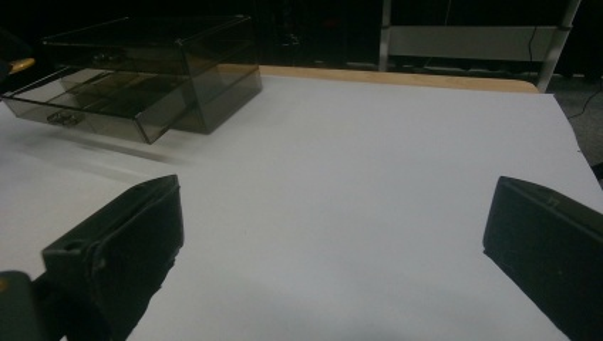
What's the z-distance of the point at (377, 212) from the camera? The point at (377, 212) sits about 0.240 metres away.
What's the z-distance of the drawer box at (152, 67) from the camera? The drawer box at (152, 67) sits about 0.336 metres away.
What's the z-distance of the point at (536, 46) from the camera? The point at (536, 46) sits about 1.348 metres away.
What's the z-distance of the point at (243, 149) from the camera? The point at (243, 149) sits about 0.328 metres away.
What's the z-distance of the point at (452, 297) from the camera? The point at (452, 297) sits about 0.181 metres away.
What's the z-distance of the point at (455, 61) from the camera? The point at (455, 61) sits about 1.768 metres away.
